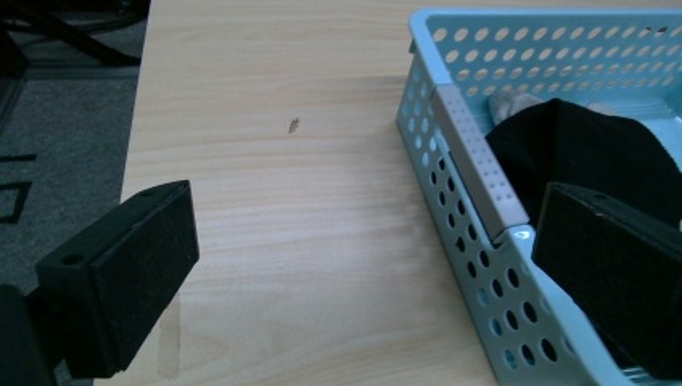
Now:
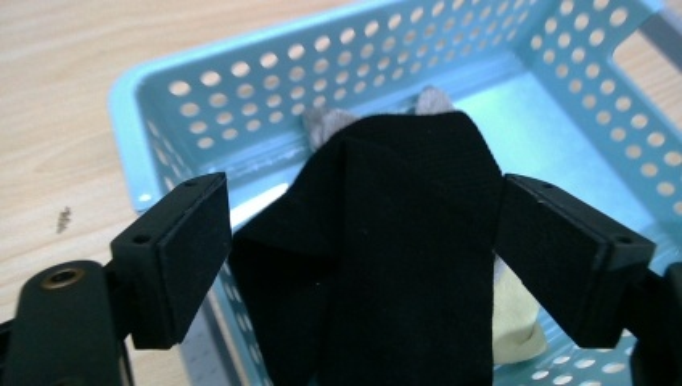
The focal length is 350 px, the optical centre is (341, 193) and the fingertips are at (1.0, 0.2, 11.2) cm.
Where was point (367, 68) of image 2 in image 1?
[553, 70]
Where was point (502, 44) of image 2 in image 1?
[655, 88]
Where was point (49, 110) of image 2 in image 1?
[289, 55]
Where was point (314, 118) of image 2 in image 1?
[504, 97]
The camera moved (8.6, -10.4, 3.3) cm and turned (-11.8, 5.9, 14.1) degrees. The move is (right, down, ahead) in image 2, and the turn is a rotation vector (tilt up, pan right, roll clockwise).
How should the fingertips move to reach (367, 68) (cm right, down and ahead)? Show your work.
Same point in image 1: (553, 70)
Lens distortion: small
Without the rotation = (553, 70) rotated by (11.8, -5.9, -14.1) degrees = (481, -57)
Shift in y = -57 - 68 = -125 px
Pixels from centre = -57 - 193 = -250 px
Depth = (focal length * move down - pixels from centre * move ahead) / shift = (350 * (-10.4) - (-250) * 3.3) / (-125) = (-3640 - (-825)) / (-125) = -2815 / (-125) = 22.5 cm
Right of the camera = (x - centre x) * depth / focal length = (367 - 341) * 22.5 / 350 = 1.7 cm
Down from the camera = (y - centre y) * depth / focal length = (68 - 193) * 22.5 / 350 = -8.0 cm
From the fingertips = (right, down, depth) - fingertips = (1.7, -8.0, 22.5) - (1.0, 0.2, 11.2) = (0.7, -8.2, 11.3) cm
Between the fingers? no
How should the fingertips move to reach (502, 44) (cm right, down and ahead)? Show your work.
Same point in image 1: (655, 88)
Lens distortion: small
Without the rotation = (655, 88) rotated by (11.8, -5.9, -14.1) degrees = (581, -58)
Shift in y = -58 - 44 = -102 px
Pixels from centre = -58 - 193 = -251 px
Depth = (focal length * move down - pixels from centre * move ahead) / shift = (350 * (-10.4) - (-251) * 3.3) / (-102) = (-3640 - (-828.3)) / (-102) = -2811.7 / (-102) = 27.6 cm
Right of the camera ≈ 12.8 cm
Down from the camera ≈ -11.8 cm
From the fingertips = (right, down, depth) - fingertips = (12.8, -11.8, 27.6) - (1.0, 0.2, 11.2) = (11.8, -12.0, 16.4) cm
Between the fingers? no
